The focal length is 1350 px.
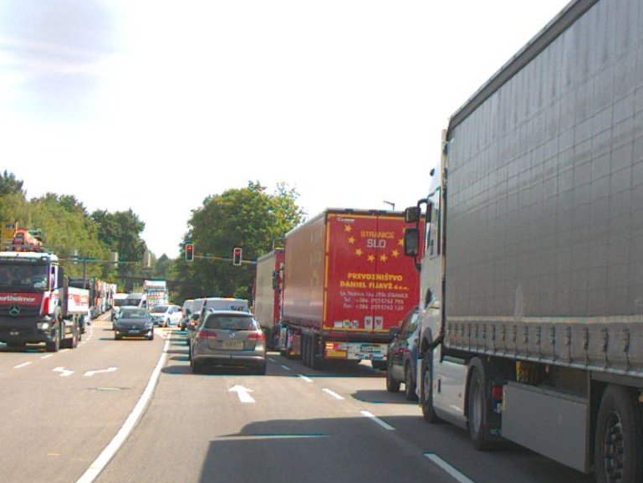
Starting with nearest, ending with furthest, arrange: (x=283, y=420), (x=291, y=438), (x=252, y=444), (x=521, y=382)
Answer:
1. (x=521, y=382)
2. (x=252, y=444)
3. (x=291, y=438)
4. (x=283, y=420)

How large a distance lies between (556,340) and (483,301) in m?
3.65

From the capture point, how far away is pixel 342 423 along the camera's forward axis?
1875 cm

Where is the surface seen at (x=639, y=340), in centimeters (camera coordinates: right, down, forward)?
(216, 64, 917)

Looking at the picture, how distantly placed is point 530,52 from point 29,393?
1366cm

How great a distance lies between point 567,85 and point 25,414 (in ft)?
35.7

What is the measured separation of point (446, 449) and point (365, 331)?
1813cm

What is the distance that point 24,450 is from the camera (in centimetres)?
1459

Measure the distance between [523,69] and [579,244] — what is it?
323cm

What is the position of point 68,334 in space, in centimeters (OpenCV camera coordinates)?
(-898, 313, 4770)

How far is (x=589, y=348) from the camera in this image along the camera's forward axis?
10414 mm

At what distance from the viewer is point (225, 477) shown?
1259cm

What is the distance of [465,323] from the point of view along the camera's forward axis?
1640 centimetres

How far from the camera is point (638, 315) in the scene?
9208 mm

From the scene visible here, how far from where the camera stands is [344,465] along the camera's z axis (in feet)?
44.6

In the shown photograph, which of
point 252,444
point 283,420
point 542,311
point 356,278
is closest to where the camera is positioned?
point 542,311

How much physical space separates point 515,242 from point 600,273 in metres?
3.28

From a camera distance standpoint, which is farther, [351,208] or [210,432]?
[351,208]

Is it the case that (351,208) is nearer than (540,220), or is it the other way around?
(540,220)

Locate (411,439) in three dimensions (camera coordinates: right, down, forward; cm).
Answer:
(110, 230, 1634)

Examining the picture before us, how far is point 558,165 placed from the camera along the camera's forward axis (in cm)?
1194

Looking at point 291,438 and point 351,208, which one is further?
point 351,208

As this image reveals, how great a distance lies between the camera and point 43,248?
46275 mm
